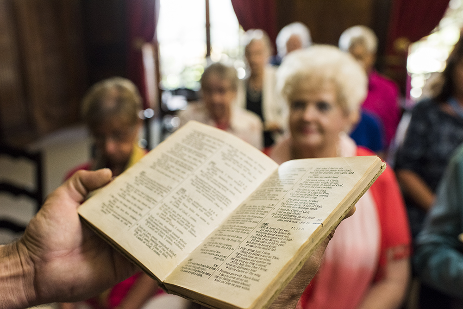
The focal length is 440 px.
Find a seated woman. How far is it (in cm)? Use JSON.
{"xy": [261, 86], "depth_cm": 227.3}
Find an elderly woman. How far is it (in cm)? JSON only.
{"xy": [377, 82], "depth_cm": 229.4}
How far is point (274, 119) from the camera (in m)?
2.14
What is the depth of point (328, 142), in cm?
114.2
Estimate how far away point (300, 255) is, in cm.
61.0
